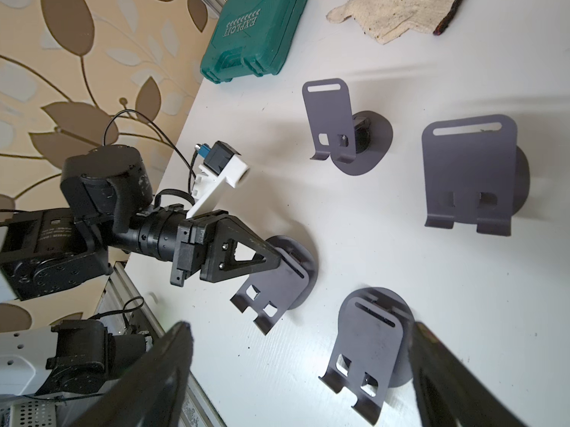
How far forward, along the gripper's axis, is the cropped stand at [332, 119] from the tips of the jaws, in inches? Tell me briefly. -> 8.7 inches ahead.
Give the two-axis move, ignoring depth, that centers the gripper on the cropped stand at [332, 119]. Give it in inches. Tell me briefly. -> That's 1.3 inches right and 1.3 inches up.
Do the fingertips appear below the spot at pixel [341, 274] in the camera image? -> Yes.
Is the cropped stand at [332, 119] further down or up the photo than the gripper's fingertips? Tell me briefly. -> In the photo, the cropped stand at [332, 119] appears further up.
